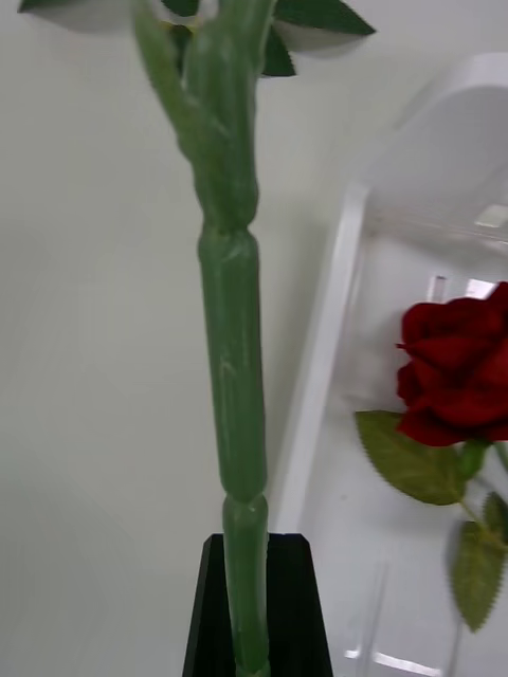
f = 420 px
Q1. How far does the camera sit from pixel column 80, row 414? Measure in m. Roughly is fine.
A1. About 0.28 metres

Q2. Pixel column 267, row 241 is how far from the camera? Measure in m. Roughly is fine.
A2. About 0.28 metres

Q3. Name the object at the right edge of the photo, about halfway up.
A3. It is a red rose with leaves.

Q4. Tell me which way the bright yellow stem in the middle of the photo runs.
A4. The stem is green, not yellow; it runs up and down.

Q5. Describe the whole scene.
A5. A long, jointed green stem runs down the photo in front of a pale surface, with a black gripper part at the bottom. On the right, a red rose with green leaves lies in a white tray. A few more dark green leaves are visible at the top.

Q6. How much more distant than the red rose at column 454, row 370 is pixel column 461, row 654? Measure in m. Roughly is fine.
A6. About 0.04 metres

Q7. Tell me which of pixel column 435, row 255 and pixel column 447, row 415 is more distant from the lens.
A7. Pixel column 435, row 255

